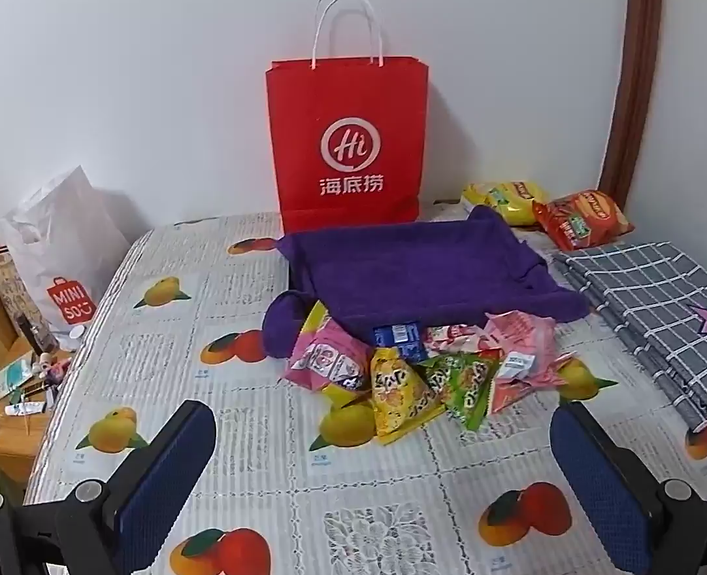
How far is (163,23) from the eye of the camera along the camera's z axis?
1.622ft

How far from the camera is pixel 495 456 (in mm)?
313

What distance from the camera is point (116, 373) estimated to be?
1.339ft

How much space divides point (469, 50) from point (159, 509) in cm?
73.1

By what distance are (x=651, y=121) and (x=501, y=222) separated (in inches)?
17.73

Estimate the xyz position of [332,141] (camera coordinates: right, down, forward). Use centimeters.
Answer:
(-3.2, -20.9, 55.0)

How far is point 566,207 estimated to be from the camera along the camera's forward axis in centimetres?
60.1

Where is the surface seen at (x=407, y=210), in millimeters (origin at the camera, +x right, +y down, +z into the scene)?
(87, -124, 640)

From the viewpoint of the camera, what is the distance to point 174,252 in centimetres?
62.4

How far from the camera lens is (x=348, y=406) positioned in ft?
1.231

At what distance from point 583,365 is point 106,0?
2.894ft

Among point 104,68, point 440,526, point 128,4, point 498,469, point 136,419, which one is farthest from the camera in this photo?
point 104,68

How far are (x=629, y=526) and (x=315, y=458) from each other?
0.978 ft

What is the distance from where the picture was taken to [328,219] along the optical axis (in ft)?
2.067

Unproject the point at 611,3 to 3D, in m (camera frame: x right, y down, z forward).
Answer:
(0.493, -0.568, 0.518)

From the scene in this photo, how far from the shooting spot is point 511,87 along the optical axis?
63.5 cm

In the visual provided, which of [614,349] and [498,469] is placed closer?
[498,469]

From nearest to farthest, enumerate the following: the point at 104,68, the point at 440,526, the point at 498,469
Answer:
the point at 440,526, the point at 498,469, the point at 104,68

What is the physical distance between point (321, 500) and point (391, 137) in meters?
0.479

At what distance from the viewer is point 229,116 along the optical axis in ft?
2.019

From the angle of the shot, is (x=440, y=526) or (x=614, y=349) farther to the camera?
(x=614, y=349)

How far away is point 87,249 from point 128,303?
167 millimetres

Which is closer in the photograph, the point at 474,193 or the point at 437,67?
the point at 437,67
